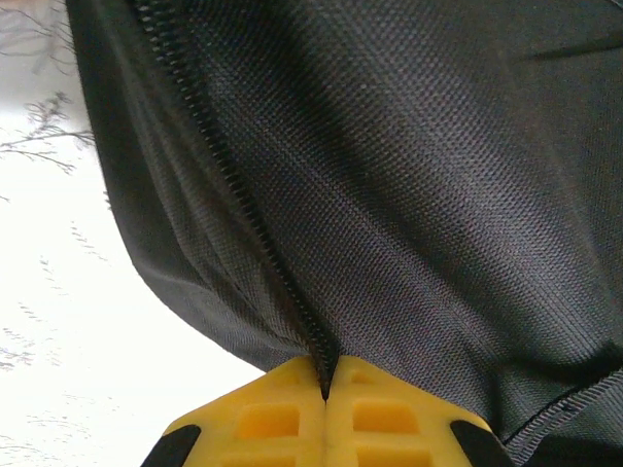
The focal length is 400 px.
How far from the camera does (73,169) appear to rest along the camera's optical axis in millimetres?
165

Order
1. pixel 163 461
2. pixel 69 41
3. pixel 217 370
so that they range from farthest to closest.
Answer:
pixel 217 370
pixel 69 41
pixel 163 461

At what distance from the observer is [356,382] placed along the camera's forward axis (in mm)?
78

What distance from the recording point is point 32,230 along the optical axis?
16.2 cm

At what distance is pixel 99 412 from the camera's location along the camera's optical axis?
19.4 cm

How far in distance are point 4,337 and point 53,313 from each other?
0.063 ft

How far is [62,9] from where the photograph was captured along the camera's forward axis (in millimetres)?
150

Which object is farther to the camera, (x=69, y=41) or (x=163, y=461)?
(x=69, y=41)

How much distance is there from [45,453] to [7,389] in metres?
0.039

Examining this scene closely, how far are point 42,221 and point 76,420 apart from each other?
0.317 ft

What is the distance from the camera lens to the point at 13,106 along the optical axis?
0.150m

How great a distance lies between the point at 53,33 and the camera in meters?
0.151

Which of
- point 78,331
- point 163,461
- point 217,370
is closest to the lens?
point 163,461

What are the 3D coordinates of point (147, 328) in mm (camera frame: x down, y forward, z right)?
(47, 196, -80)

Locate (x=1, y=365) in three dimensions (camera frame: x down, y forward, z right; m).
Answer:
(0.055, 0.168, -0.130)

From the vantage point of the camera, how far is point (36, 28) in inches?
5.83

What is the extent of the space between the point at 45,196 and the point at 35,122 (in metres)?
0.029

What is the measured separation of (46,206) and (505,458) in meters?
0.178

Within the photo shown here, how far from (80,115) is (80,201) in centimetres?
3.5

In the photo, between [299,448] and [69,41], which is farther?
[69,41]

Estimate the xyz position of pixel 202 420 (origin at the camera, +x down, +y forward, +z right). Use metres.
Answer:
(0.031, 0.067, -0.018)

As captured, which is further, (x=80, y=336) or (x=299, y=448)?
(x=80, y=336)

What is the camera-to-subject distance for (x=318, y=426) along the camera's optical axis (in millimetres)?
64
